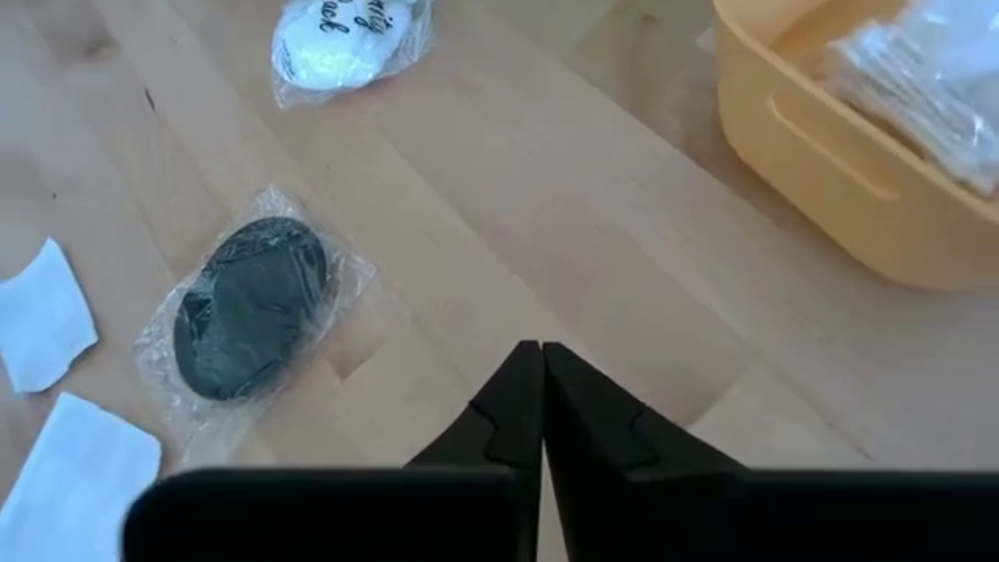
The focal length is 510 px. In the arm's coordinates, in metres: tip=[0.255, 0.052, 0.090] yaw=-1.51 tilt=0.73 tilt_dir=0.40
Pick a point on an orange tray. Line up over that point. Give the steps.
Orange tray: at (845, 172)
Where the gripper would land: (598, 405)
Error right in the picture ≈ 0.085 m
Error up in the picture ≈ 0.063 m
Picture right, in the arm's axes = (cos(yaw), sin(yaw)) = (cos(-1.51), sin(-1.51)) = (0.061, -0.998)
Picture up, in the arm's axes = (-sin(yaw), cos(yaw)) = (0.998, 0.061)
Move = error right × picture right + error up × picture up = 0.085 × (0.061, -0.998) + 0.063 × (0.998, 0.061) = (0.068, -0.081) m
New position = tip + move = (0.255, 0.052) + (0.068, -0.081) = (0.323, -0.029) m
Distance to move = √(0.068² + (-0.081)²) = 0.106 m
Lined up to begin with (within 0.02 m)? 0.106 ≥ 0.02, so no
